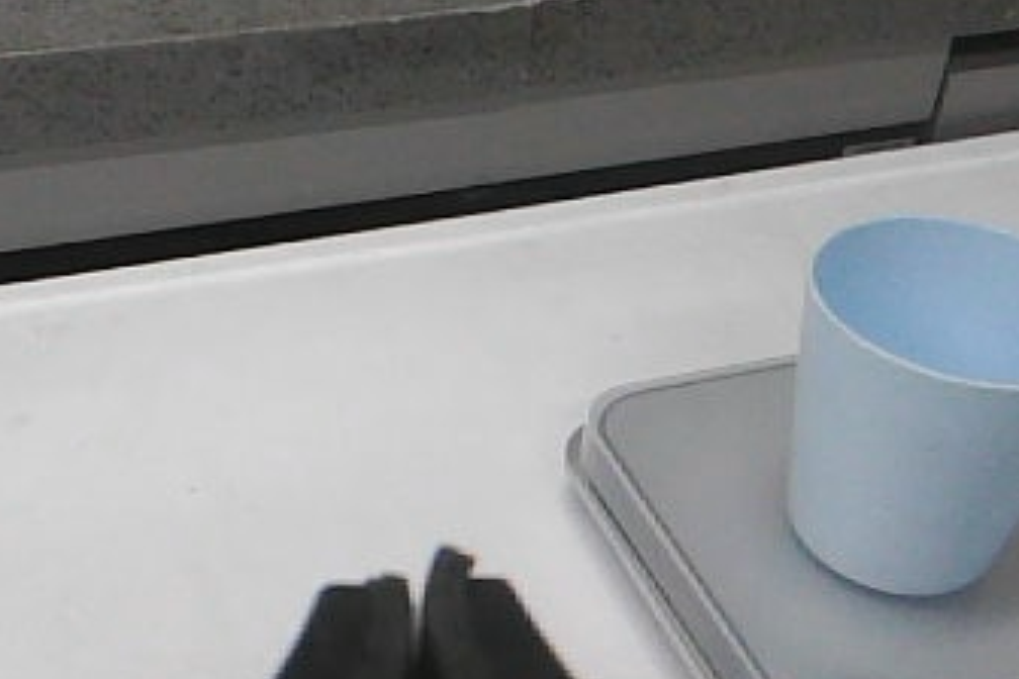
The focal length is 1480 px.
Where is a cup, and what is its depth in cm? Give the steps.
Pixel: (959, 344)
Edges: (831, 569), (1001, 230)
Size in the image = √((1001 − 831)² + (569 − 230)²) = 379 px
Physical size ≈ 10.3 cm
Distance = focal length × physical size / size in the image = 1480 × 10.3 / 379 = 40.2 cm
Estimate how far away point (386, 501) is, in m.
0.484
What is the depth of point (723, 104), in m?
0.649
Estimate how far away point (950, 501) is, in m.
0.378
